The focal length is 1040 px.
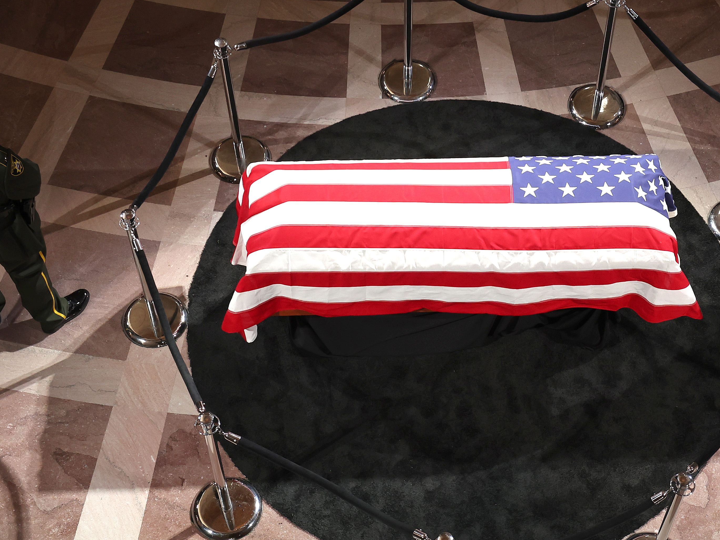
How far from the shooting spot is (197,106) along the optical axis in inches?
207

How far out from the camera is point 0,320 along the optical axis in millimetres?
5483

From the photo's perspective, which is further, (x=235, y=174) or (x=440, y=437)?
(x=235, y=174)

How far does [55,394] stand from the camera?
5.21m

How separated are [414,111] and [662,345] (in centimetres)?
209

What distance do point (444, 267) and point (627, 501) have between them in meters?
1.38

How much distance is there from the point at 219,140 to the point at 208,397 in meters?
1.72

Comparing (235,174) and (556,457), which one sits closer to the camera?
(556,457)

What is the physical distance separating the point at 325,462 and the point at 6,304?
6.23 ft

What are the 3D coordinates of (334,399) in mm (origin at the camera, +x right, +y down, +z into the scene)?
(-117, 627, 5037)

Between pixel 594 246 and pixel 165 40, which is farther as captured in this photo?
pixel 165 40

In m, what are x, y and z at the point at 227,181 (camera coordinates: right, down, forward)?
(-0.73, -0.49, 5.96)

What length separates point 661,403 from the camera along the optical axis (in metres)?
4.91

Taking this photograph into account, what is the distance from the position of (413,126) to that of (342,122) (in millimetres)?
414

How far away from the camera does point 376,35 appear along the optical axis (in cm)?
665

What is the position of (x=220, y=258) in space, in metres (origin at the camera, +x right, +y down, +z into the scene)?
(-0.73, -0.06, 5.61)

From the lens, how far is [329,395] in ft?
16.6

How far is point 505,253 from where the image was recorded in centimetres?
454

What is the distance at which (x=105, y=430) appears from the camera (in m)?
5.07

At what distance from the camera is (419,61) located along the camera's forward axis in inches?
254

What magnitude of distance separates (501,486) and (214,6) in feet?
12.3
